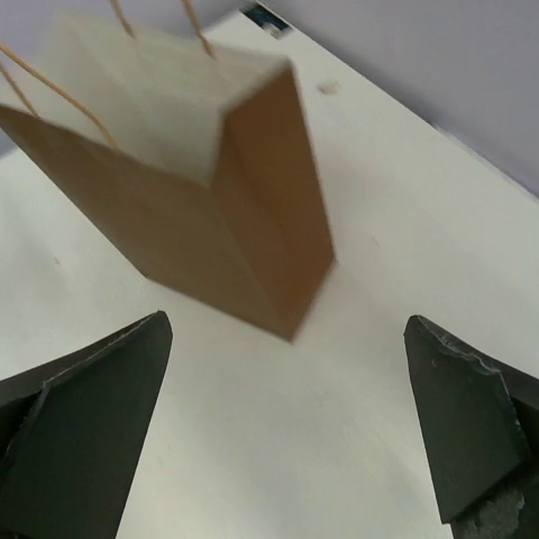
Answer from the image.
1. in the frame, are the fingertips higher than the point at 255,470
yes
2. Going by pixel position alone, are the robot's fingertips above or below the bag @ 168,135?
below
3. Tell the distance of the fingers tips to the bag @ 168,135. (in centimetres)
roughly 15.9 centimeters
